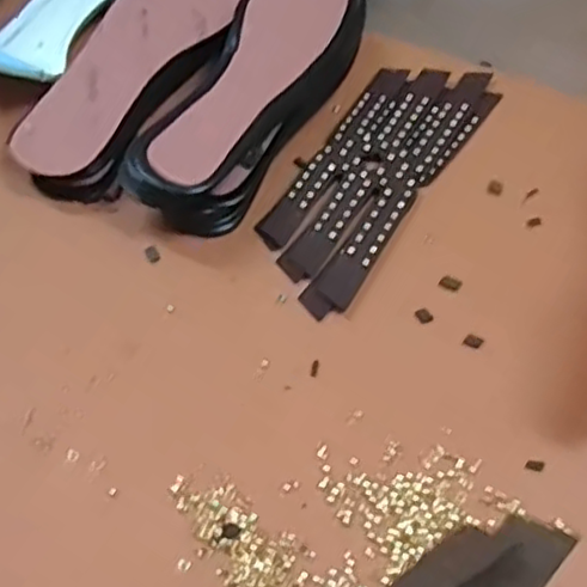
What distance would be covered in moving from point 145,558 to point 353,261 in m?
0.199

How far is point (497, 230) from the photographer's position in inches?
18.50

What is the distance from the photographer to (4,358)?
0.411 metres

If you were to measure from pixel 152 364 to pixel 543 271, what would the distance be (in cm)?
23.1

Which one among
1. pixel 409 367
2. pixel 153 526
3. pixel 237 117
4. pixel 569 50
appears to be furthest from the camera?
pixel 569 50

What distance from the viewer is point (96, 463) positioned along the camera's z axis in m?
0.375

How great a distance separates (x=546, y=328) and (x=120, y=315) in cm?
23.7

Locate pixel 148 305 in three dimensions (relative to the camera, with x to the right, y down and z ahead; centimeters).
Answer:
(-8.1, 0.7, 43.3)

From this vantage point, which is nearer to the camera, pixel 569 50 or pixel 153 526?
pixel 153 526

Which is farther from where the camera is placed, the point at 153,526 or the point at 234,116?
the point at 234,116

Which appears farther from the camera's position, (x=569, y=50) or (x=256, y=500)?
(x=569, y=50)

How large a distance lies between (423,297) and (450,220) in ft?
0.203

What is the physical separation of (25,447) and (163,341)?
8.9 centimetres

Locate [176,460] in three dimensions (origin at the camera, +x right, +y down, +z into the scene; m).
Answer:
(-0.058, 0.083, 0.376)

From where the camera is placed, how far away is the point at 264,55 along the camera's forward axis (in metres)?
0.483

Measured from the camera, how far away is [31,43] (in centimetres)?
54.3

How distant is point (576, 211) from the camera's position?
1.573ft

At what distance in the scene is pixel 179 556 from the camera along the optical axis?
34.8 cm

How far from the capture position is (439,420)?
0.394m

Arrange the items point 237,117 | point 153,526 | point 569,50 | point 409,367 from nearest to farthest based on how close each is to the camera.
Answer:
point 153,526 < point 409,367 < point 237,117 < point 569,50

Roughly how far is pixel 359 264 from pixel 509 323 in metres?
0.090

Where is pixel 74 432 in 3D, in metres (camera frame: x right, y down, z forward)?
(-0.110, 0.070, 0.386)

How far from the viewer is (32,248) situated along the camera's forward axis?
0.448 meters
